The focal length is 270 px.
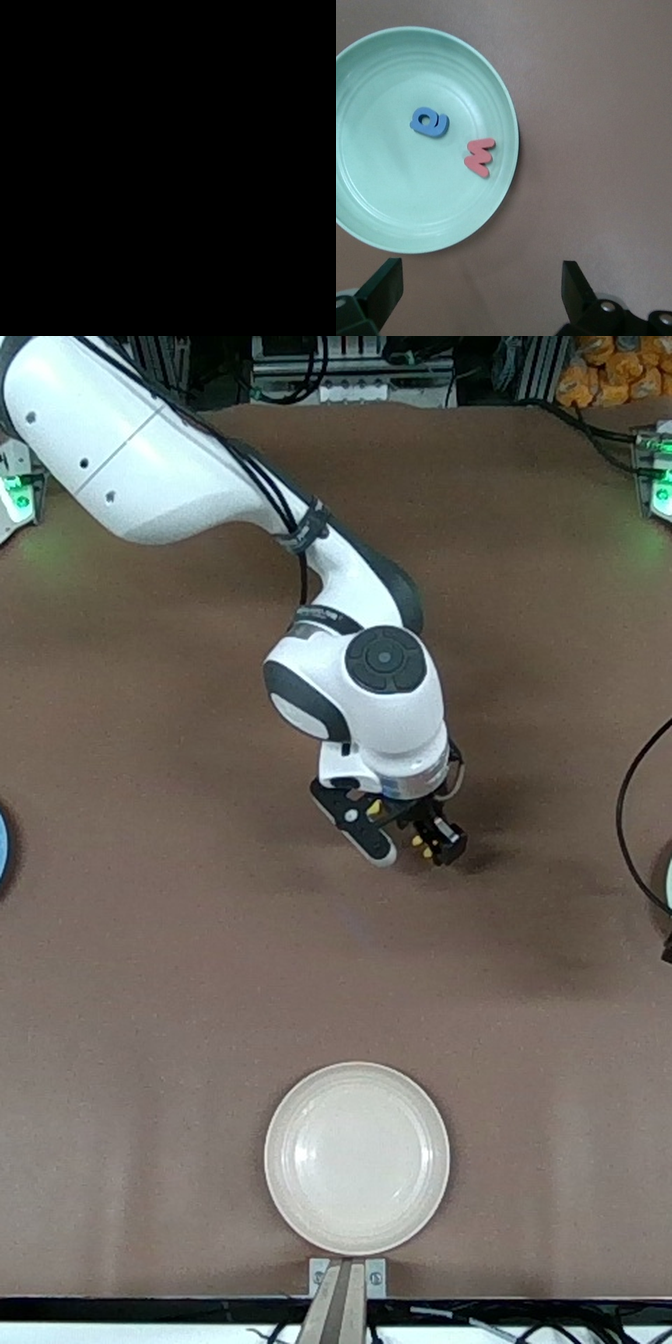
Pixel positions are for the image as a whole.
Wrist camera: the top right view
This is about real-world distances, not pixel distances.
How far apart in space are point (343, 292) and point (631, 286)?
28.6cm

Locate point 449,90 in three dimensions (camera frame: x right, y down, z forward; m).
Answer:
(-0.052, -0.073, 0.256)

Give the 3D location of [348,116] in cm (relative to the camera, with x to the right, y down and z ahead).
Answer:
(-15.2, -5.0, 26.2)

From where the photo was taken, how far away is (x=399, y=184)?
0.26 metres

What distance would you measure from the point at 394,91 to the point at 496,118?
0.10m

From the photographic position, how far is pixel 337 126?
26.1 centimetres

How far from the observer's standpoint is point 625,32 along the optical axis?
246 mm

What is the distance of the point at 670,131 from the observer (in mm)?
246

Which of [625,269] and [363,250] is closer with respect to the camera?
[625,269]

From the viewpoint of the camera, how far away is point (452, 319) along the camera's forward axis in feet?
0.88

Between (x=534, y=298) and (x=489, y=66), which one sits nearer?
(x=489, y=66)

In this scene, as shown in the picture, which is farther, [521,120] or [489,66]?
[521,120]

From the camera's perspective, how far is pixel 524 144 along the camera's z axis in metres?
0.26

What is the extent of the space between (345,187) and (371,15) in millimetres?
171

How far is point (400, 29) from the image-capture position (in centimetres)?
23.4

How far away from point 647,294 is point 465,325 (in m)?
0.18

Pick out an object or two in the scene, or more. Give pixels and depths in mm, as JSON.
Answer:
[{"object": "green plate", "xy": [379, 189], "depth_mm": 262}, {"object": "blue round-bowled letter", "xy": [429, 123], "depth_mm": 251}]

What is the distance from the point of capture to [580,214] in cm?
25.4
